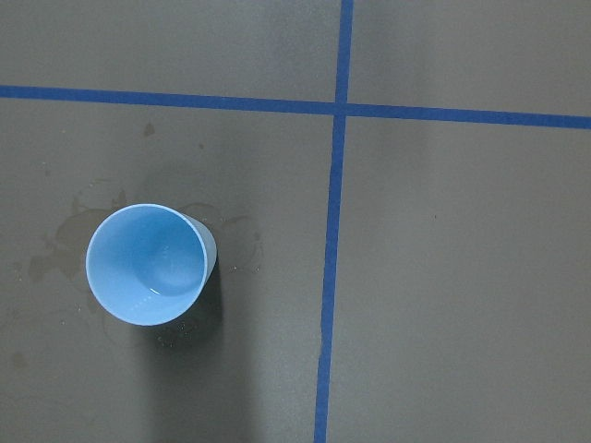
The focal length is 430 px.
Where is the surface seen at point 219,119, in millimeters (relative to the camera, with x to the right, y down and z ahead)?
(-63, -82, 349)

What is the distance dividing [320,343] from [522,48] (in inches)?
11.51

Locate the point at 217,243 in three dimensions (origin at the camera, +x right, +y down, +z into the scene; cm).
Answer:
(-6.5, 1.9, 35.4)

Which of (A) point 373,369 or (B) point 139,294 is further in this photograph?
(A) point 373,369

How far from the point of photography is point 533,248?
35.0 cm

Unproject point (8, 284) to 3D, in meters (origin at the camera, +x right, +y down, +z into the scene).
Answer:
(-0.240, 0.054, 0.355)

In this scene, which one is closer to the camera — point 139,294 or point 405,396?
point 139,294

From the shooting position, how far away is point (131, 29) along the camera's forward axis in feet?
1.140

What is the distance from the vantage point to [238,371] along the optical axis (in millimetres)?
355

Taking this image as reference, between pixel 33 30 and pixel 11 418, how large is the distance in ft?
1.065

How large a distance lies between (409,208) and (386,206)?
0.019m

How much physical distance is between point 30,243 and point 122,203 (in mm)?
84

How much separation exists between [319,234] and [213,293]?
0.329 feet

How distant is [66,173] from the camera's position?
0.352 metres

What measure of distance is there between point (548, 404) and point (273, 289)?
249 millimetres

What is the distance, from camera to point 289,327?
0.354 metres

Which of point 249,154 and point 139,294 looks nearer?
point 139,294

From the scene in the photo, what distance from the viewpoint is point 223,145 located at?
35.0 cm

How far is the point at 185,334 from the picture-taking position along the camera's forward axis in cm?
35.6

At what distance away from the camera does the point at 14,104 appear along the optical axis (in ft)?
1.149

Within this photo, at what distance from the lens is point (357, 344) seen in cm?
35.3
